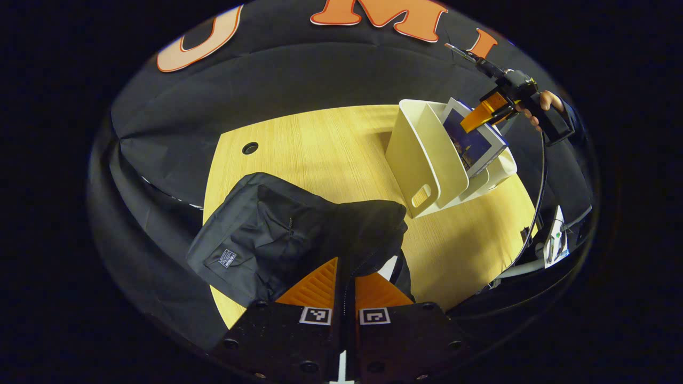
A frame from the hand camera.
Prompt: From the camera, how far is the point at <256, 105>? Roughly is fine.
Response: 46 cm

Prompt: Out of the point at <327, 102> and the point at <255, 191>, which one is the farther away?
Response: the point at <327, 102>

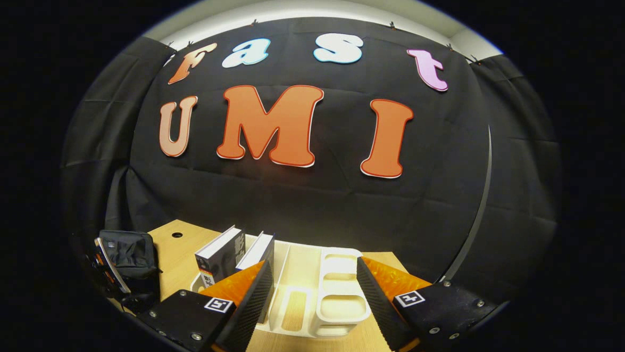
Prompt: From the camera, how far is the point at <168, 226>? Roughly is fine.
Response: 58 cm

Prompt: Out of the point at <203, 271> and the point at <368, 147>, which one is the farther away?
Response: the point at <368, 147>

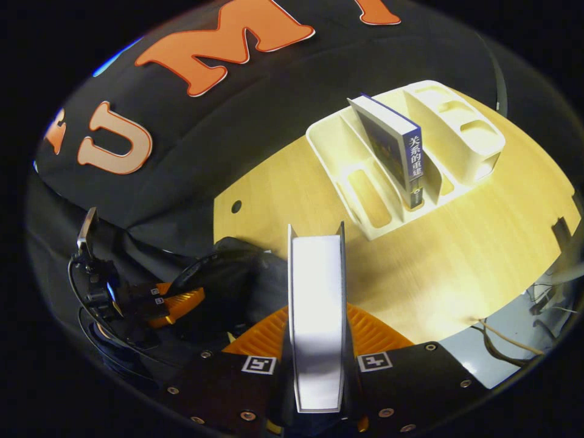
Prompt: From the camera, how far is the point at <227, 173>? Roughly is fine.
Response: 72 cm

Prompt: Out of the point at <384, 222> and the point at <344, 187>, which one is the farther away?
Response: the point at <344, 187>

